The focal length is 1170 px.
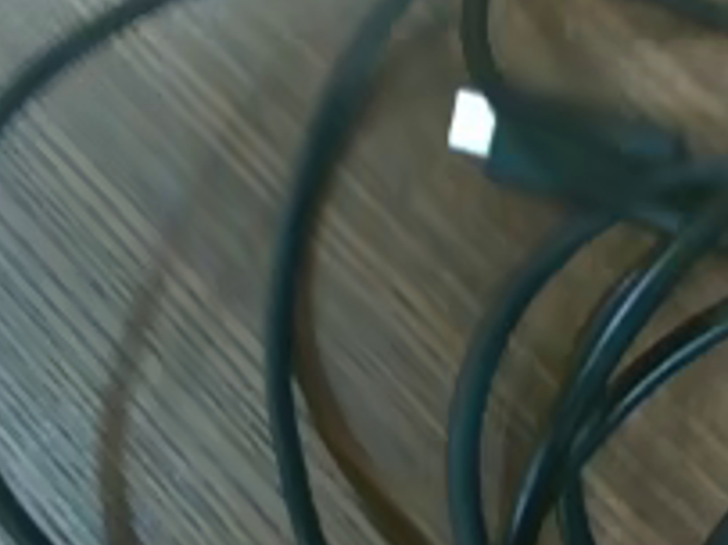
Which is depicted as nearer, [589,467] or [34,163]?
[589,467]

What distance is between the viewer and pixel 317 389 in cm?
15.7

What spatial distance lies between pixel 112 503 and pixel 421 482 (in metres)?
0.044

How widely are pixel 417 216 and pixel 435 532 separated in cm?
4.1

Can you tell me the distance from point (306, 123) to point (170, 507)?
5.6cm

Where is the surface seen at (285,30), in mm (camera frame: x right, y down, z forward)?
(-11, -34, 162)

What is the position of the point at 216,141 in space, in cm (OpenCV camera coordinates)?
(-2.1, -1.8, 16.4)

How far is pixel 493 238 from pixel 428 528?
0.038 meters

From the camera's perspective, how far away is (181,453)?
161 mm

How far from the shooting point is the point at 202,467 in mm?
160

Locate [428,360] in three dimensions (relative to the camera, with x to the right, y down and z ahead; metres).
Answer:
(0.009, 0.011, 0.153)

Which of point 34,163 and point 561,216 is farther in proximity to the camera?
point 34,163

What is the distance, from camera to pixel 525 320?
15.0 centimetres

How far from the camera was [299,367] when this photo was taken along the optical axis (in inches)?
6.20

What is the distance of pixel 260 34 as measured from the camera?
0.163 m

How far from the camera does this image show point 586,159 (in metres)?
0.148

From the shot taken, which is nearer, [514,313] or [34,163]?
[514,313]

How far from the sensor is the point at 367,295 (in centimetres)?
15.6

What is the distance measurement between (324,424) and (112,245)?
0.040m

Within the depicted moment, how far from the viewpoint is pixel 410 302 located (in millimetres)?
154

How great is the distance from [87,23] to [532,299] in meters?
0.077
